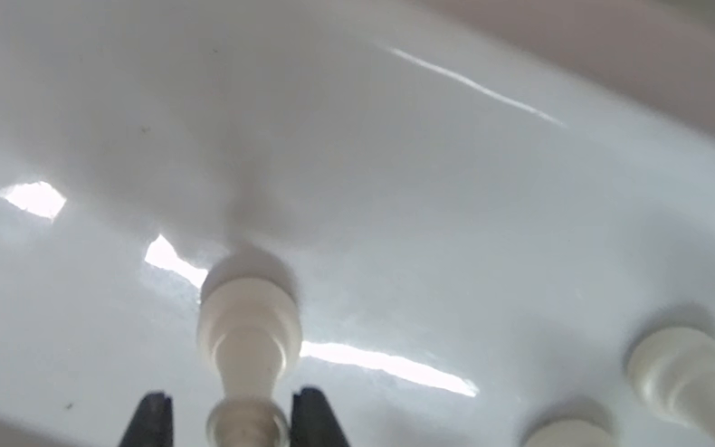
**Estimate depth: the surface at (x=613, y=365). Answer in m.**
0.142 meters

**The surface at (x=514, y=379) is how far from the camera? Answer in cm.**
14.0 centimeters

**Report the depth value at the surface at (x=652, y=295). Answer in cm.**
13.4 centimeters

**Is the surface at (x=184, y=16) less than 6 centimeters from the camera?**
nope

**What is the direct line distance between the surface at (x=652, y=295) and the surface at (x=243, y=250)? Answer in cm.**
7.8 centimeters

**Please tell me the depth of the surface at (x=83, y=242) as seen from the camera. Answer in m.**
0.111 meters

